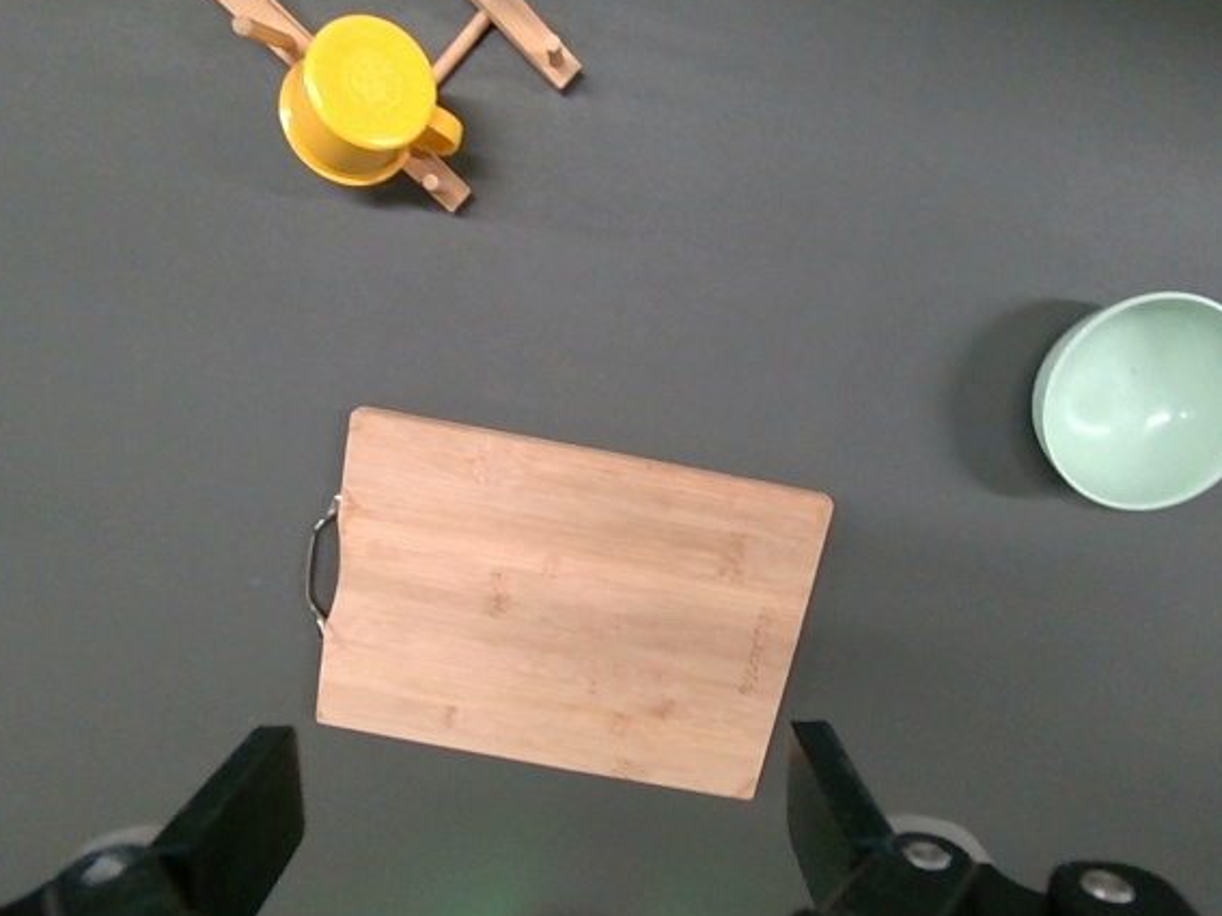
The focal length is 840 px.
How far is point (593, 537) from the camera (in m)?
0.573
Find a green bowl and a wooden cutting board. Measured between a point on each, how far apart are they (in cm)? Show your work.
Green bowl: pixel (1149, 393), depth ~ 55.0 cm
Wooden cutting board: pixel (557, 604), depth ~ 58.5 cm
Offset in the image plane ~ 42.1 cm
Depth offset = 58.5 - 55.0 = 3.5 cm
Distance = sqrt(offset in the image plane**2 + depth offset**2) = sqrt(42.1**2 + 3.5**2) = 42.2 cm
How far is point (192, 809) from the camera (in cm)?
12.0
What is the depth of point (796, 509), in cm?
56.7
